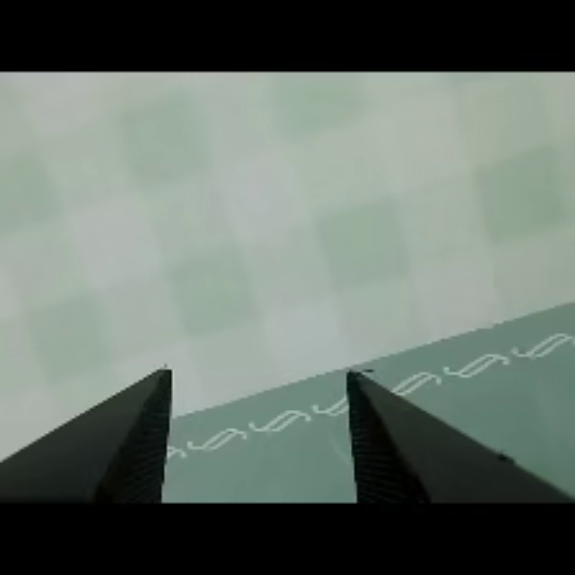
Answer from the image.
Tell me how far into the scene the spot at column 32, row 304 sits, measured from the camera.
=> approx. 318 millimeters
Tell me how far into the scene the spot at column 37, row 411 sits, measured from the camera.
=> approx. 331 millimeters
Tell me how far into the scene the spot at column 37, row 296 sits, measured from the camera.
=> approx. 317 millimeters
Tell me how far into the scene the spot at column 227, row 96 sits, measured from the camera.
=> approx. 290 millimeters
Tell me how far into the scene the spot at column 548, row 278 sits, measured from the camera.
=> approx. 301 millimeters
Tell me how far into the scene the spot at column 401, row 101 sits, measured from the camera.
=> approx. 287 millimeters
